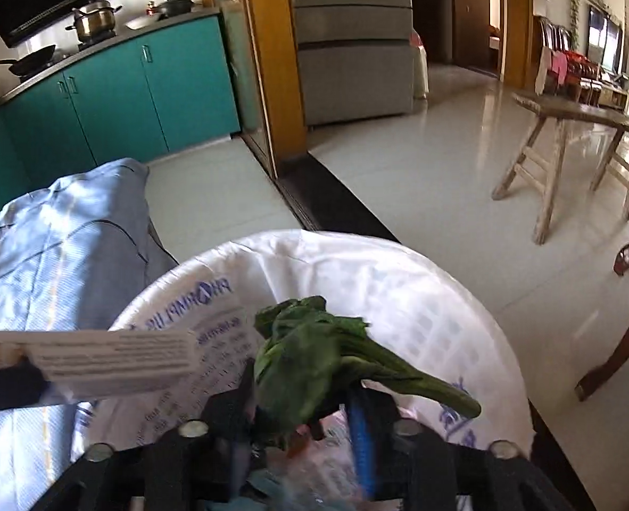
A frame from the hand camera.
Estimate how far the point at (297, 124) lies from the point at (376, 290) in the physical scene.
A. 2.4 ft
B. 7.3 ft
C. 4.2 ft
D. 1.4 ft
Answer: C
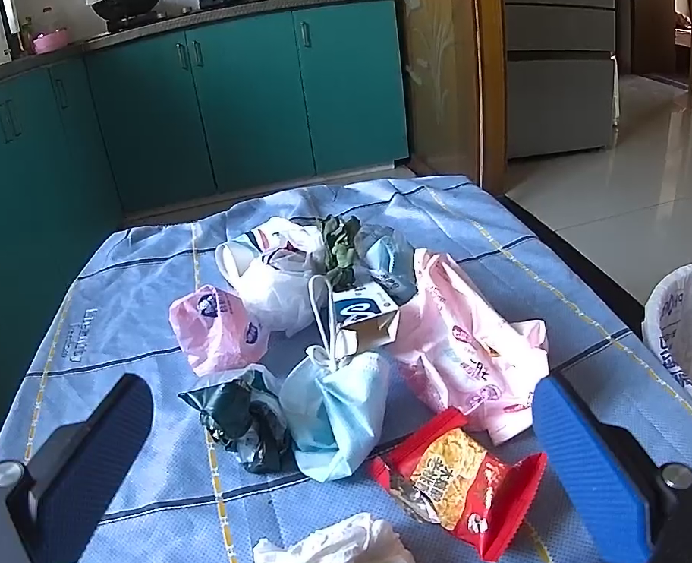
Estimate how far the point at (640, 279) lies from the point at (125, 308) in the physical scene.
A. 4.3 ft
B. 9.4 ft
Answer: A
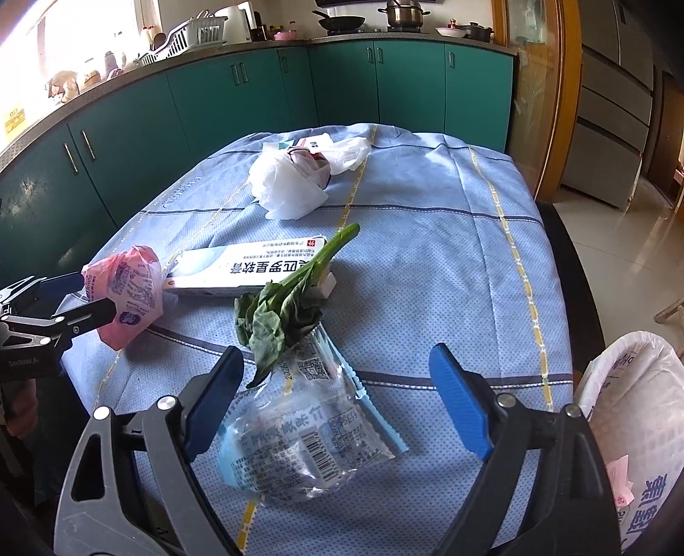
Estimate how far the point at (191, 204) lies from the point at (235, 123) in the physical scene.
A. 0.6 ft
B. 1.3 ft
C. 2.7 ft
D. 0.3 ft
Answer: C
